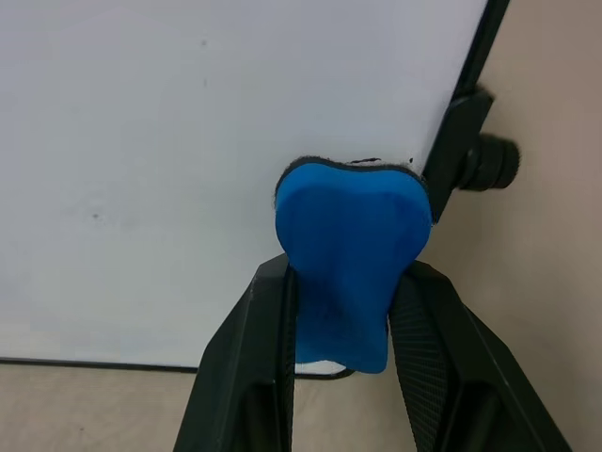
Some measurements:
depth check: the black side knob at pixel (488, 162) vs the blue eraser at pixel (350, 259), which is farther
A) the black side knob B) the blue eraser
A
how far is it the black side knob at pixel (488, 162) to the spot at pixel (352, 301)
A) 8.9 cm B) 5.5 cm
B
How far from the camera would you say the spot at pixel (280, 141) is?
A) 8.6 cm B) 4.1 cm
A
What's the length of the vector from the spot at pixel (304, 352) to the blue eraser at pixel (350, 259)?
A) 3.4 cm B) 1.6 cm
A
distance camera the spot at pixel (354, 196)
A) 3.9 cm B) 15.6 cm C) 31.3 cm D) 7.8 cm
D
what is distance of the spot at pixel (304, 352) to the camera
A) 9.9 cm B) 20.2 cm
A
